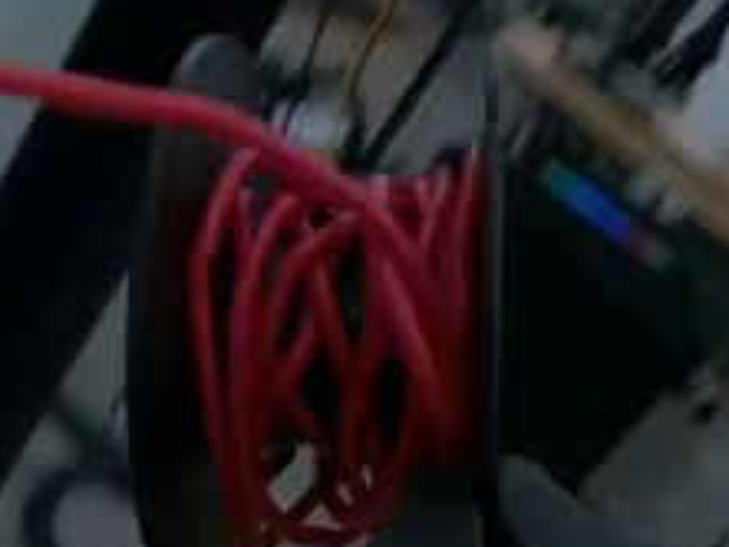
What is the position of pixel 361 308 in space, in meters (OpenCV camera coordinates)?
(0.000, 0.004, 0.120)

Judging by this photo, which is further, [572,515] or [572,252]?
[572,252]

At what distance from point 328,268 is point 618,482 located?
2.648 metres

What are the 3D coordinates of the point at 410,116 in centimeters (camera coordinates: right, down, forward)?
(12.5, -41.5, 288.3)

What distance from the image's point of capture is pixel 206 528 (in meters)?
0.124

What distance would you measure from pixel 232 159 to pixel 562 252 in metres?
1.834

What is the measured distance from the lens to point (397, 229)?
0.117 metres

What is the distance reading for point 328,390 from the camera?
0.122m

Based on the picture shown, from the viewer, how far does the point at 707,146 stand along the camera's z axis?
2462 mm

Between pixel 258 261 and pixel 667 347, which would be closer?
pixel 258 261

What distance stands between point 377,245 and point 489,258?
13mm

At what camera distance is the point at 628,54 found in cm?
274.6

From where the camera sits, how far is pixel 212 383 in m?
0.119

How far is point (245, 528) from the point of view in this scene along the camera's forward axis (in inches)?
4.90

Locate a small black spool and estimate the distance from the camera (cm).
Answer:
(315, 354), 12.2 cm

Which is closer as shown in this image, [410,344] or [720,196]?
[410,344]

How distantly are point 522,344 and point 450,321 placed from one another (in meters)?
1.895

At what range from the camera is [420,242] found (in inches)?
4.68
